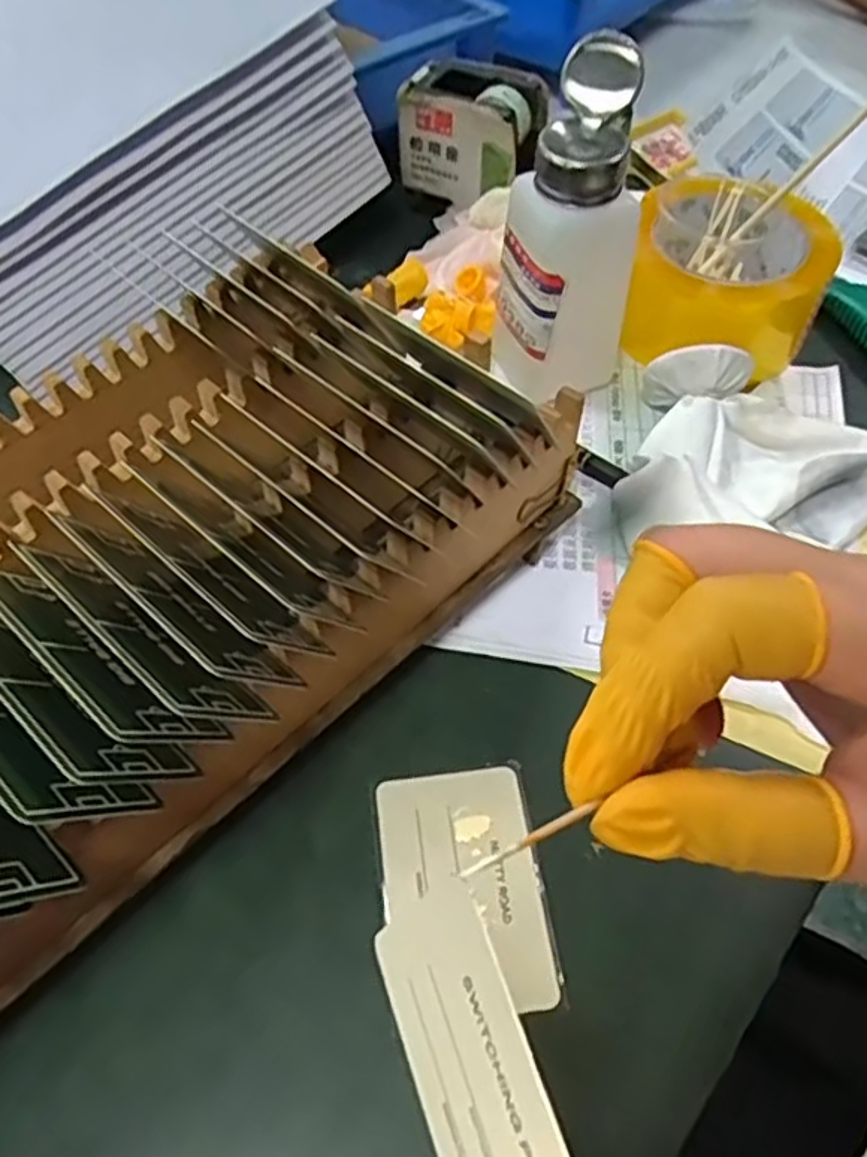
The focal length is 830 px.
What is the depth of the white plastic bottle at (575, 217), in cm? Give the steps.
Edges: (594, 33), (547, 402)
Physical span ~ 17.4 cm
Span in pixels = sqrt((594 - 547)**2 + (402 - 33)**2) = 372 px
Distance from the camera = focal length * physical span / span in pixels = 830 * 17.4 / 372 = 38.8 cm
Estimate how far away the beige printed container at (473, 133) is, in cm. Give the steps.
Edges: (397, 120), (548, 120)
Physical span ~ 9.1 cm
Span in pixels = 548 - 397 = 151 px
Distance from the camera = focal length * physical span / span in pixels = 830 * 9.1 / 151 = 50.0 cm
